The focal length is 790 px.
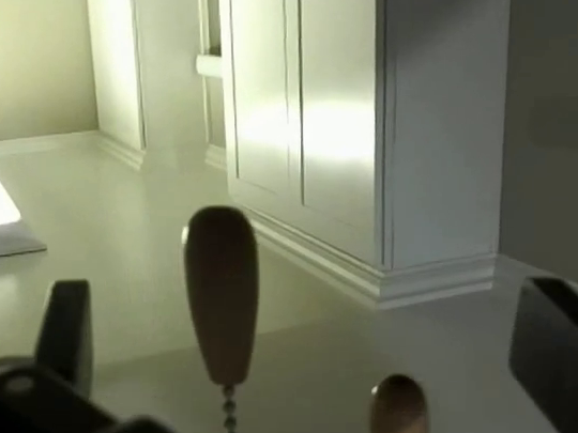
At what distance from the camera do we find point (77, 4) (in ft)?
13.274

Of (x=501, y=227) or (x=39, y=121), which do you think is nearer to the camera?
(x=501, y=227)

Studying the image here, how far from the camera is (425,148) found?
1958mm

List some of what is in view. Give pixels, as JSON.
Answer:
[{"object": "bead chain", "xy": [230, 428]}]

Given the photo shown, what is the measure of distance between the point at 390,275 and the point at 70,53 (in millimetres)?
2716

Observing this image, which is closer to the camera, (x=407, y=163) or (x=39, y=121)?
(x=407, y=163)

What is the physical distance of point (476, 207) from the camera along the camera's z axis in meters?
2.042

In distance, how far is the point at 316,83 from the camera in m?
2.157

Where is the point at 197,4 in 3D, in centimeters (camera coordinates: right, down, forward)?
(-42.4, -97.4, 361.4)

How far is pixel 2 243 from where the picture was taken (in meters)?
2.370

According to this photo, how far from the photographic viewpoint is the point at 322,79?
2.131m

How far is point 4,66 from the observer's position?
12.964ft

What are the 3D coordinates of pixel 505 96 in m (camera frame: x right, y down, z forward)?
(0.508, -0.286, 2.003)

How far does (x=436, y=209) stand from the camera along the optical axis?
2001 millimetres

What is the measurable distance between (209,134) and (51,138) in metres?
0.959

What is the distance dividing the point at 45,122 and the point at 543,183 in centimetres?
289.5

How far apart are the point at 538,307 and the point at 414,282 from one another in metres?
1.867

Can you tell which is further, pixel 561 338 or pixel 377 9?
pixel 377 9
